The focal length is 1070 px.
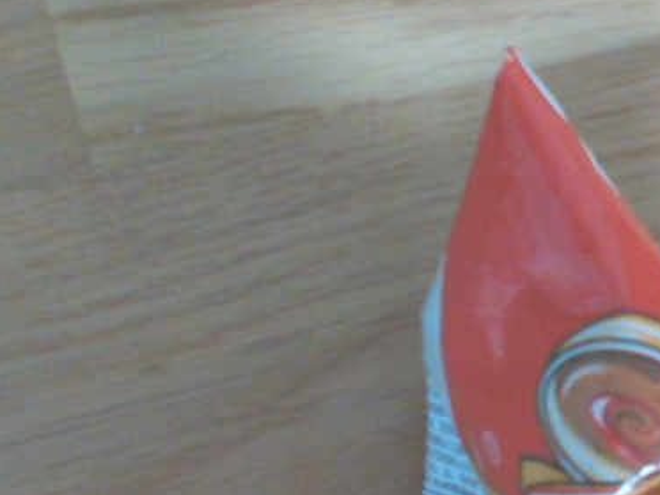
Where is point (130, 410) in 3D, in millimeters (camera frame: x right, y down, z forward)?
(-32, 27, 179)

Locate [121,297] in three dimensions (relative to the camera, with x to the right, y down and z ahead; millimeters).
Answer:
(-34, 8, 180)

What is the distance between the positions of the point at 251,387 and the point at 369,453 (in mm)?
24

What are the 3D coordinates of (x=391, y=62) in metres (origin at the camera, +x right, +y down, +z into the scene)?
(0.011, -0.033, 0.194)

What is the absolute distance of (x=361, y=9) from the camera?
0.634 feet

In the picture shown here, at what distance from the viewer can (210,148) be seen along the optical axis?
18.5 cm

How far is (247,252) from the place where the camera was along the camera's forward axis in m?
0.185

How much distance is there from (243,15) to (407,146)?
0.036m

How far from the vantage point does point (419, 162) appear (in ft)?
0.634

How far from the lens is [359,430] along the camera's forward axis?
0.187 metres

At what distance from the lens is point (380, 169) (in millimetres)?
192

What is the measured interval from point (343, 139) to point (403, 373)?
43mm

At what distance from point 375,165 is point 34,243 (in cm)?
5.8

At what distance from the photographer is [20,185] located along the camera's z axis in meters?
0.178

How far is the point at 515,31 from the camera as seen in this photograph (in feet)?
0.653

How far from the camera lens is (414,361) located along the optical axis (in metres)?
0.190

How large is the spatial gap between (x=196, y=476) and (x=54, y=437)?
0.076 ft
